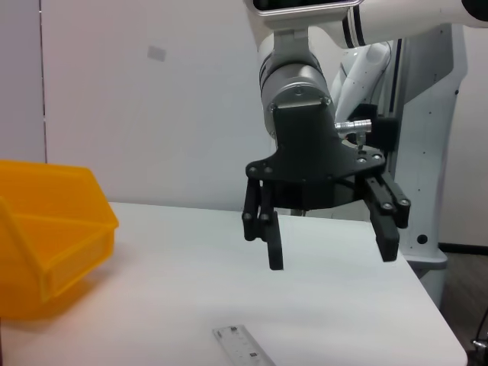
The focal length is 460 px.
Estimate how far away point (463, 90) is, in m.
2.465
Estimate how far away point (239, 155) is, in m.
0.820
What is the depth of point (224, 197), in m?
0.838
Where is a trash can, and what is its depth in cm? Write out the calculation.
Position in the image: (46, 252)
Edges: (59, 165), (59, 307)
Apparent span = 307 - 165 = 142 px
Actual span: about 15.5 cm
Distance = focal length * actual span / apparent span = 460 * 15.5 / 142 = 50.2 cm
